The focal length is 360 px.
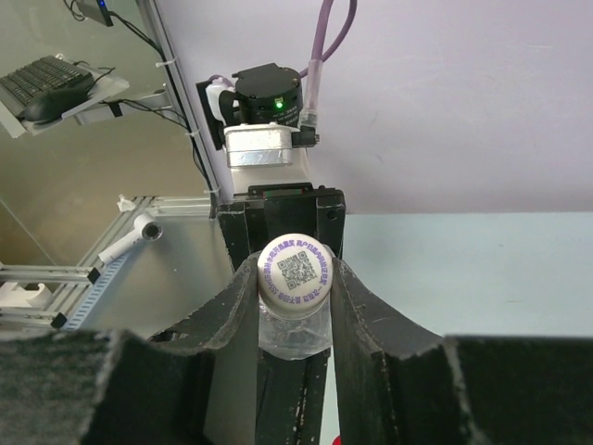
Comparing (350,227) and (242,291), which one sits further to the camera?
(350,227)

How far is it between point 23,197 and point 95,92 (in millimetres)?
970

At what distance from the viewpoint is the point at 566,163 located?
2.473 feet

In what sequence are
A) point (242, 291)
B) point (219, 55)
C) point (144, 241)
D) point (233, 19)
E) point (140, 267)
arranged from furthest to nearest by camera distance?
point (144, 241) > point (140, 267) > point (219, 55) > point (233, 19) > point (242, 291)

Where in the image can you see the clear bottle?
(293, 332)

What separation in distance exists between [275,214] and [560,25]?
649 mm

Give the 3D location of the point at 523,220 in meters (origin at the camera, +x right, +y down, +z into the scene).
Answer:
(0.477, -0.010, 0.770)

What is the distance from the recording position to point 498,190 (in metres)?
0.821

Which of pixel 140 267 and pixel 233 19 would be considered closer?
pixel 233 19

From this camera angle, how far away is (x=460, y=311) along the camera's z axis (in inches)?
24.58

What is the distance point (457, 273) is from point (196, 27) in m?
0.693

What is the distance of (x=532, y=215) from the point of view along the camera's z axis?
775 millimetres

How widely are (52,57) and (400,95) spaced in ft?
2.584

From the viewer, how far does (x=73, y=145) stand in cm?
108.9

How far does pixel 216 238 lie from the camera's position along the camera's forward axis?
0.865m

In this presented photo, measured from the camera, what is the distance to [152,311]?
28.37 inches

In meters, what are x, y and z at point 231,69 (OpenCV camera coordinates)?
(-0.143, -0.320, 0.742)

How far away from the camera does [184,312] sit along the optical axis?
0.704 metres
